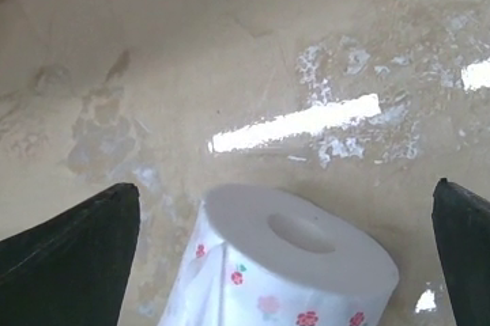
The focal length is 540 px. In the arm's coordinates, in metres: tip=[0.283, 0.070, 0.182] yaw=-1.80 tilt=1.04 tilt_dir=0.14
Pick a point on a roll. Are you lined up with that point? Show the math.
Roll: pixel (282, 291)
Where the gripper would land if lowered vertically: (445, 177)
Offset right in the image ≈ -0.043 m
Offset up in the image ≈ -0.047 m
Image right, in the arm's axes = (cos(yaw), sin(yaw)) = (cos(-1.80), sin(-1.80)) = (-0.227, -0.974)
Image up, in the arm's axes = (-sin(yaw), cos(yaw)) = (0.974, -0.227)
Move = offset right · image right + offset up · image up = -0.043 · (-0.227, -0.974) + (-0.047) · (0.974, -0.227) = (-0.036, 0.053) m
Goal = tip + move = (0.283, 0.070) + (-0.036, 0.053) = (0.247, 0.123) m
Length of the move = √((-0.036)² + 0.053²) = 0.064 m
Lined up (within 0.02 m)? 0.064 ≥ 0.02, so no
